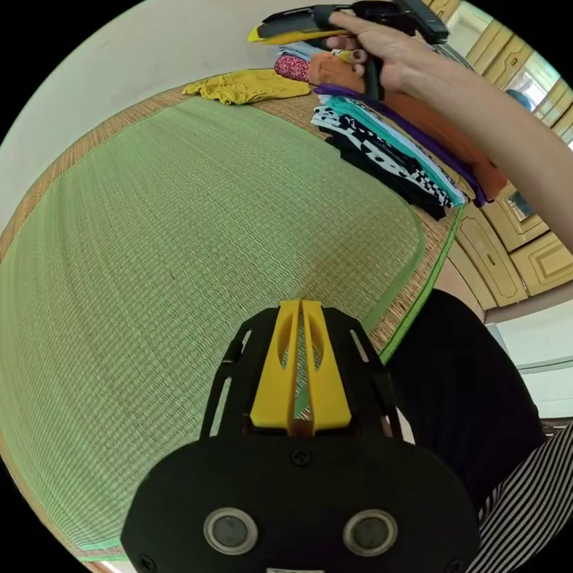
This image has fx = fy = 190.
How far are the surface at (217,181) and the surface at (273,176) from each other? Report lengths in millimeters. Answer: ~91 mm
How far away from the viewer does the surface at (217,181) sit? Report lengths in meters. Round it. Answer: ~0.28 m
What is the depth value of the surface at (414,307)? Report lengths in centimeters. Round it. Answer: ~24 cm
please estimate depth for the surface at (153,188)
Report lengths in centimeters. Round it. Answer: ~27 cm
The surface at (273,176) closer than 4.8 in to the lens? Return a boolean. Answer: false
